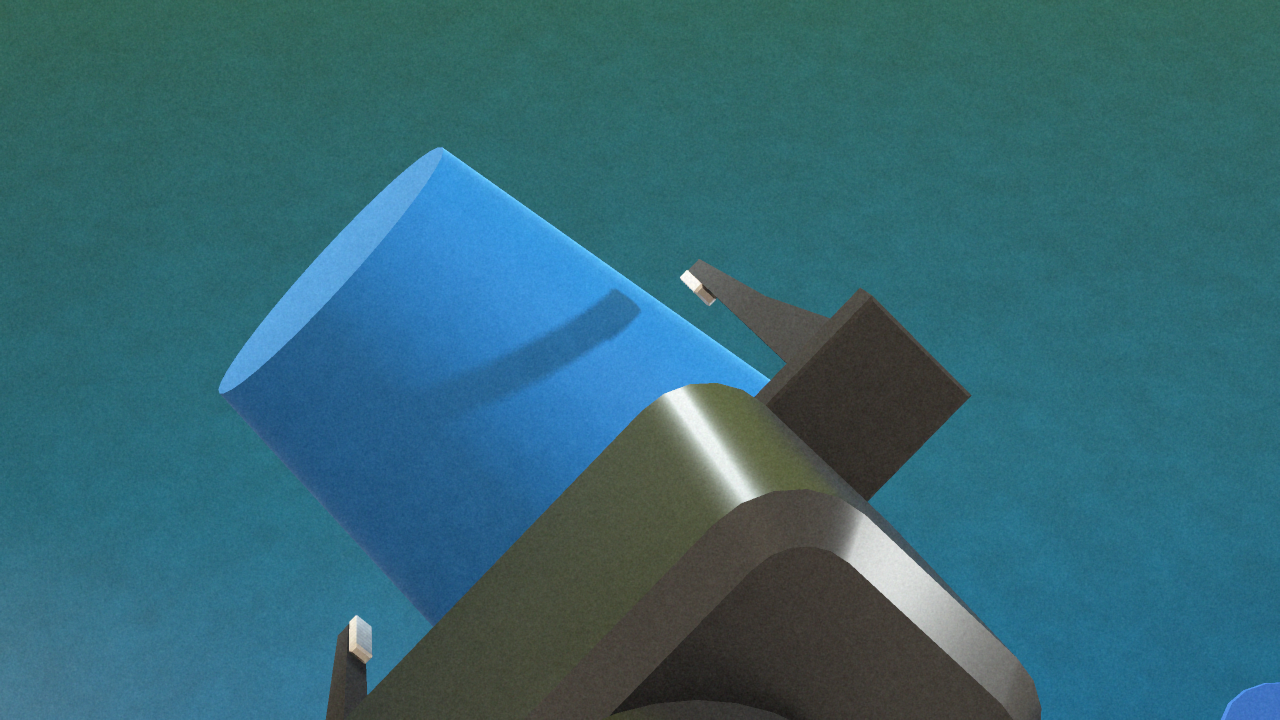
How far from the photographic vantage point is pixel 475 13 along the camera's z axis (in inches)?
116.87

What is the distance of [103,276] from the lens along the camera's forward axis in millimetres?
2335

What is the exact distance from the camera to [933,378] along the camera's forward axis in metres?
0.206

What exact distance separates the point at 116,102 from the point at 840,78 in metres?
1.252

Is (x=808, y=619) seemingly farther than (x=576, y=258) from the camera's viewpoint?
No

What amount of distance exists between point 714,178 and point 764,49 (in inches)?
17.15

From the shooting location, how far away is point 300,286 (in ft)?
1.046

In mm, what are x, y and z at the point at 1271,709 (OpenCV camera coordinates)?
(187, 103, 470)

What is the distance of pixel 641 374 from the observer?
29.0 cm

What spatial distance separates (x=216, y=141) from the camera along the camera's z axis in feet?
8.596

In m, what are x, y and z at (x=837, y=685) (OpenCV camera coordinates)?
(0.020, 0.032, 0.158)

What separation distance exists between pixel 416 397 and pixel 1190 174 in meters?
2.494

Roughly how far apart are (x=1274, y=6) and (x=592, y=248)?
4.945 ft

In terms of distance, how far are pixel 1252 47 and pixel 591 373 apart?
9.513ft

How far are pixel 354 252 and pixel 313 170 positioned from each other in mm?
2331

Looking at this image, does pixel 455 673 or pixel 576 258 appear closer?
pixel 455 673

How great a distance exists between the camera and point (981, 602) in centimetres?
186.5

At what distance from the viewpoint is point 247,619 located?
183.5cm

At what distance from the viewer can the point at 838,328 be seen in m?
0.203

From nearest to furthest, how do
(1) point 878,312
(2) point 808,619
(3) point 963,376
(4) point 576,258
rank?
(2) point 808,619 < (1) point 878,312 < (4) point 576,258 < (3) point 963,376

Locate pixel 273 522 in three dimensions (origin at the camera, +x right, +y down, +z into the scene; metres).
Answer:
(-0.451, 0.200, 1.954)

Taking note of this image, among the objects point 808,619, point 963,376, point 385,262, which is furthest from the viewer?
point 963,376
